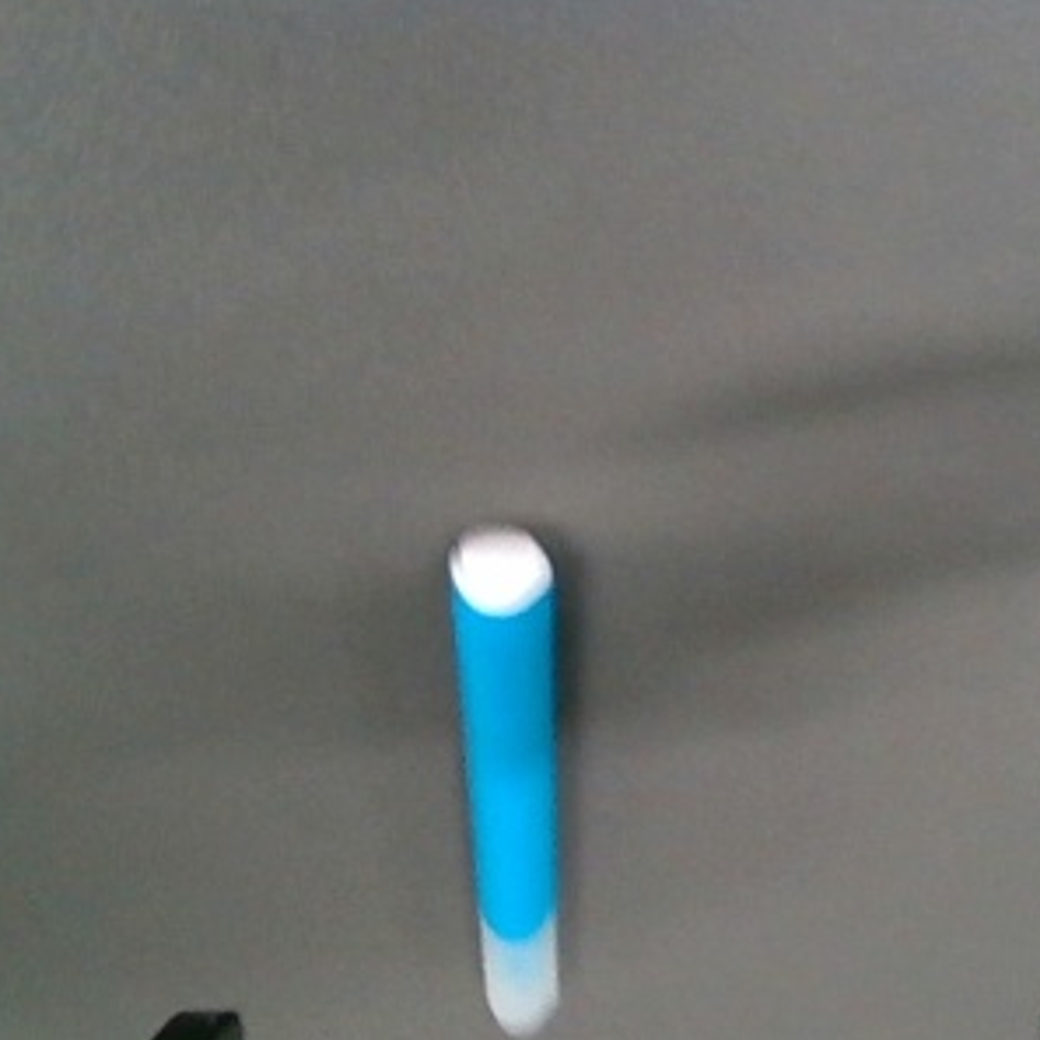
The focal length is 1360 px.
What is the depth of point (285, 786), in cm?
25.2
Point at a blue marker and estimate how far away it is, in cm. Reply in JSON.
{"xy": [498, 569], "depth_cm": 20.7}
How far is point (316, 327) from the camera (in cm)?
18.5
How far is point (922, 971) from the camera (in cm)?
29.5
